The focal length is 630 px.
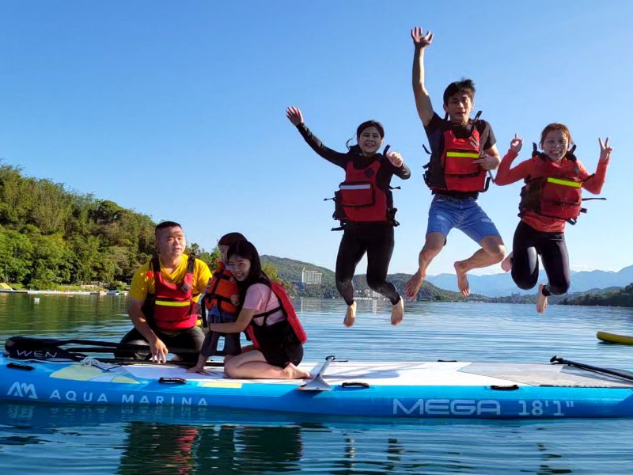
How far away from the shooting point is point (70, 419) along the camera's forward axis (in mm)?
7340

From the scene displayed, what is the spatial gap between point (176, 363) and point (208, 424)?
1943 mm

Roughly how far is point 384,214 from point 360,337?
13575mm

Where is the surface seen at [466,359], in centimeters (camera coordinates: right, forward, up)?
(352, 1448, -287)

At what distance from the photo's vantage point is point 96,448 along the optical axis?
240 inches

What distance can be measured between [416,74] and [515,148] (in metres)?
1.33

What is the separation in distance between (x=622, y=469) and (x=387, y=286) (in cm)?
296

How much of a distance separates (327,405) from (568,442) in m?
2.76

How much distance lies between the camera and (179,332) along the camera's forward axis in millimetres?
8709

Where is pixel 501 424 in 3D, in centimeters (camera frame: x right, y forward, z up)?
(220, 733, -223)

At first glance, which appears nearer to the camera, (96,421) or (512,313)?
(96,421)

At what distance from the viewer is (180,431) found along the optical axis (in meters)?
6.84

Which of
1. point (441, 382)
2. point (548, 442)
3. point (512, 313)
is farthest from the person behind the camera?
point (512, 313)

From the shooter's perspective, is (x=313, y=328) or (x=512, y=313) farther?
(x=512, y=313)

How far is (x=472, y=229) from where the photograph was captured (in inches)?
265

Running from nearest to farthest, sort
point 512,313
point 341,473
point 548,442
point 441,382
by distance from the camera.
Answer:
1. point 341,473
2. point 548,442
3. point 441,382
4. point 512,313

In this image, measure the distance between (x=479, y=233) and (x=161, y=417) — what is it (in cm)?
421

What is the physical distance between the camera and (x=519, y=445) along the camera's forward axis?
6397 mm

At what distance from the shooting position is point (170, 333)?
8653 millimetres

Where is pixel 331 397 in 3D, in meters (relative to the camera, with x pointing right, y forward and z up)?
(0.18, 7.57, -1.93)

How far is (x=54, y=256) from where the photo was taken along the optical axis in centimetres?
7422

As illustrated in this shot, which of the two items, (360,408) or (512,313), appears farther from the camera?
(512,313)

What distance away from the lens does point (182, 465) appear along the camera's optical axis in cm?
560
